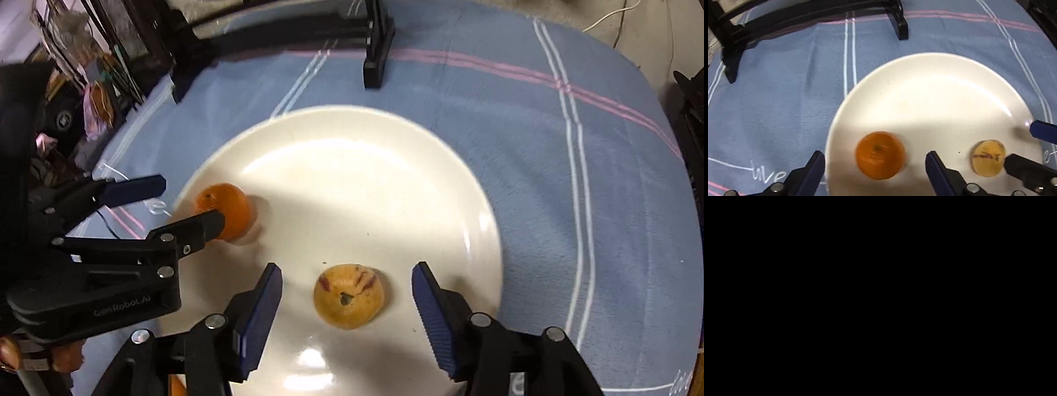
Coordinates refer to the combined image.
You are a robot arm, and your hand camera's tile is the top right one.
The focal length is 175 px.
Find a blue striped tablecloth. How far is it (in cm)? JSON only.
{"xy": [775, 98], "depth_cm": 22.5}
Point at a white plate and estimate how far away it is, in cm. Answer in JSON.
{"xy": [931, 86], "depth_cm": 20.9}
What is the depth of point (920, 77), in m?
0.209
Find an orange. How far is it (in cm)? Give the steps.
Pixel: (880, 155)
Endpoints: (855, 158), (905, 152)
Span in pixels = sqrt((905 - 855)**2 + (158 - 152)**2) = 50 px
Physical span ~ 4.5 cm
Distance from the camera = focal length * physical span / span in pixels = 175 * 4.5 / 50 = 15.8 cm
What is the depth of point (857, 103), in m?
0.185
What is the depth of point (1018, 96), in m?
0.172
